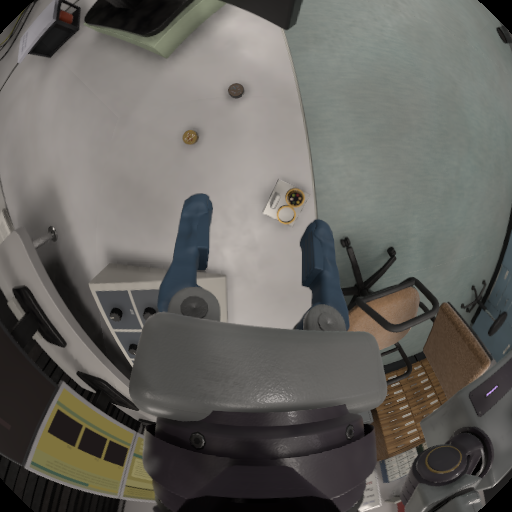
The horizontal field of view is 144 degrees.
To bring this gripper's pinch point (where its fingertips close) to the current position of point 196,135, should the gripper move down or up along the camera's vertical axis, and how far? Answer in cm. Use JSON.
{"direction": "up", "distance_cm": 17.1}

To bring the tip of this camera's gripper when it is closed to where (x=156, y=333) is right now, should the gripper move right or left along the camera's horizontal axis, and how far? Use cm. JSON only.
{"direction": "left", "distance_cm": 2.5}

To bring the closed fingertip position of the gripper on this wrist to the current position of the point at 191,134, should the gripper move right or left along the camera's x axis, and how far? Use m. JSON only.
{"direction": "left", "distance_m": 0.105}

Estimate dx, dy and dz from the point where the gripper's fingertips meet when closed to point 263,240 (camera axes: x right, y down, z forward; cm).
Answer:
(1.2, -0.8, 25.4)

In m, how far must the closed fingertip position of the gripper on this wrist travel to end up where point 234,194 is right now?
0.233

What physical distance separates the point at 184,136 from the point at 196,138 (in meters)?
0.021

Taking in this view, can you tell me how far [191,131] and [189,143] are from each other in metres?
0.020

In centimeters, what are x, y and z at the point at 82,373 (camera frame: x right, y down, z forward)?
(-63.0, 42.7, 46.1)

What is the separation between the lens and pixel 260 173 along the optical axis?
31.7cm

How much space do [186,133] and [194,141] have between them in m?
0.020

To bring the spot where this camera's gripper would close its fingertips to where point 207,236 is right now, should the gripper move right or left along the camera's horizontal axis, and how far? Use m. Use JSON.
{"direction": "left", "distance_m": 0.024}

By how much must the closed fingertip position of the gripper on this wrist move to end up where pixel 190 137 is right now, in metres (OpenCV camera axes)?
(-0.107, -0.169, 0.156)

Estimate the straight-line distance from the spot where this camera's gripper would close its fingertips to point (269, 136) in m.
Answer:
0.239

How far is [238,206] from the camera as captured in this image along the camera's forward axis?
0.346m

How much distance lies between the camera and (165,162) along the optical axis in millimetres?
308

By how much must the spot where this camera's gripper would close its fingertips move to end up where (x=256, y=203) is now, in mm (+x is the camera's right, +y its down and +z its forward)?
(-1, -69, 221)

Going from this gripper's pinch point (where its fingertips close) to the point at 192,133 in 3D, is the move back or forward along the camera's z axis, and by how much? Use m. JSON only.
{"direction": "forward", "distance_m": 0.153}

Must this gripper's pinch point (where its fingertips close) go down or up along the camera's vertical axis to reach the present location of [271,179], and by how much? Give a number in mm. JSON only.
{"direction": "up", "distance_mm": 106}

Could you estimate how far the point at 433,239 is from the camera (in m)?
1.133

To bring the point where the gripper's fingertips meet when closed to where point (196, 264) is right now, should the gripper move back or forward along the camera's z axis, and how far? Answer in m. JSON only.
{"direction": "back", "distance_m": 0.038}
